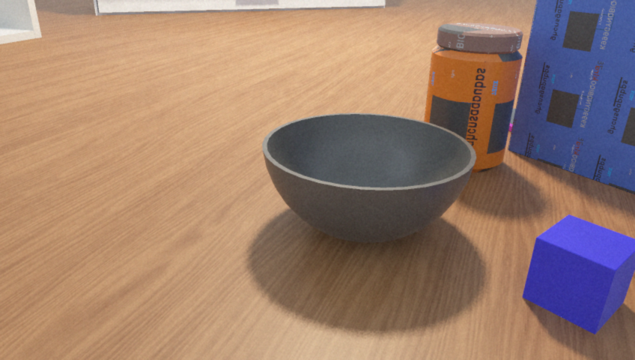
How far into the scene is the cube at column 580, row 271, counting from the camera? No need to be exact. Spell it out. two hundred forty-two millimetres
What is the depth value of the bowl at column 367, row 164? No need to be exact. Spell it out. three hundred eighty-four millimetres
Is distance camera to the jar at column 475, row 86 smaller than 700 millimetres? yes
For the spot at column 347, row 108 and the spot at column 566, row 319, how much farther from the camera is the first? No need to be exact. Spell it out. three hundred thirty-five millimetres
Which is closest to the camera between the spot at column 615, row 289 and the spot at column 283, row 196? the spot at column 615, row 289
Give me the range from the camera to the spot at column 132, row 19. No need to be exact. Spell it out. one thousand two hundred fifty-nine millimetres
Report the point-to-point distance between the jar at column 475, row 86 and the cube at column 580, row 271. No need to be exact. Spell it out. one hundred eighty-seven millimetres
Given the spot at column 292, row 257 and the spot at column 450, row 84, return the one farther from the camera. the spot at column 450, row 84
